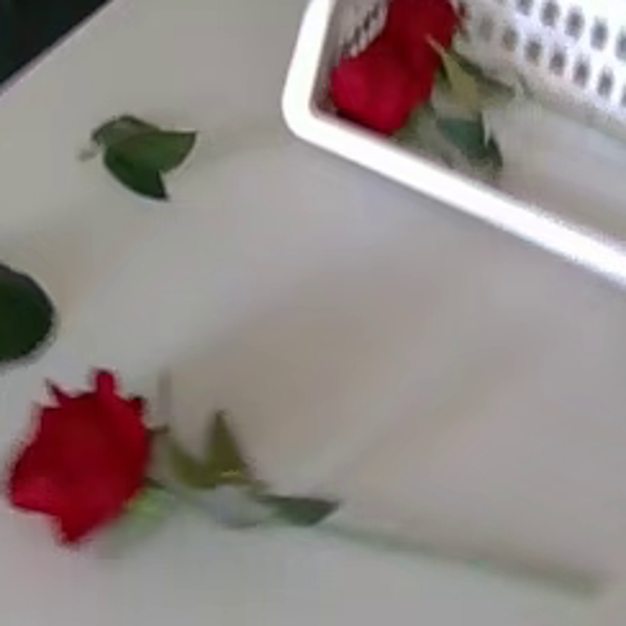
narrower than 10 cm, the red rose near 88,460? Return a boolean.
Answer: True
